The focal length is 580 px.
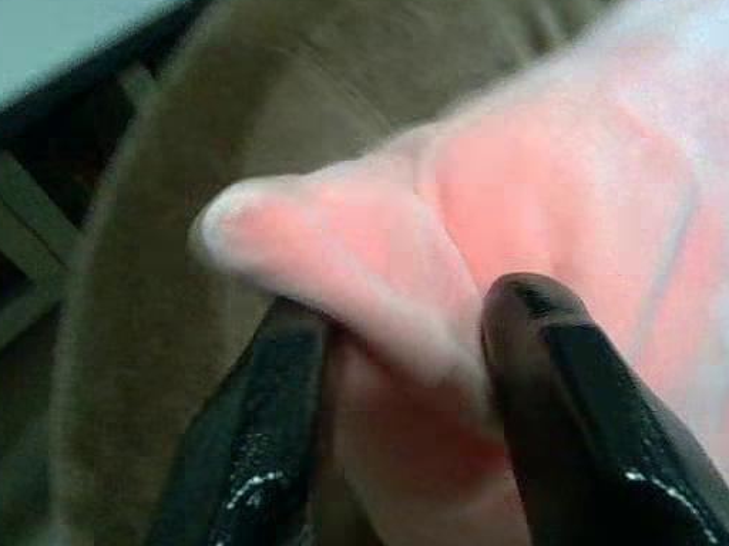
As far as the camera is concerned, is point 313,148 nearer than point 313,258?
No

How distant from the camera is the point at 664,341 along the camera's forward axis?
0.11m

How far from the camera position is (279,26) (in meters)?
0.32

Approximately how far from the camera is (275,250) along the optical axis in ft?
0.25

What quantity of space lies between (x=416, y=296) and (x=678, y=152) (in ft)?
0.30

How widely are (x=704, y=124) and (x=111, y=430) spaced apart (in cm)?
23.7

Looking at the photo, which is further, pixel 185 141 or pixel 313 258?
pixel 185 141

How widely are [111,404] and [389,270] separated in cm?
20.1

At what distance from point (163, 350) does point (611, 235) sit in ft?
0.62

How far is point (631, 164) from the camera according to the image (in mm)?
127

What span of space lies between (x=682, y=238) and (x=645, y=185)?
0.01 meters

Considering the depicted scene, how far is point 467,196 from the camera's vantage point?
0.11 m

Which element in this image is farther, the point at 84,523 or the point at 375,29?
the point at 375,29

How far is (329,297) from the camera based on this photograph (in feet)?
0.25

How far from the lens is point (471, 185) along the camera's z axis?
0.375 feet

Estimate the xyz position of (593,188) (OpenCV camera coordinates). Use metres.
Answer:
(0.048, -0.018, 0.120)

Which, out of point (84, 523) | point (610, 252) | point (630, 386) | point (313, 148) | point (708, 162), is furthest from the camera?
point (313, 148)

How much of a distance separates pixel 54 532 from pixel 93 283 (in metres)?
0.11

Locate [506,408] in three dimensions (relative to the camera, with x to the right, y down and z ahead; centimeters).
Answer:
(2.0, 1.9, 8.3)

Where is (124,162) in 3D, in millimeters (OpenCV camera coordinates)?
(-127, -58, 306)

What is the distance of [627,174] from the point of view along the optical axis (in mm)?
125

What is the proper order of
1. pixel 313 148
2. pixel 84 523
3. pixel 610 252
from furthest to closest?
pixel 313 148 → pixel 84 523 → pixel 610 252

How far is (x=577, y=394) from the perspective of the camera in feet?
0.21
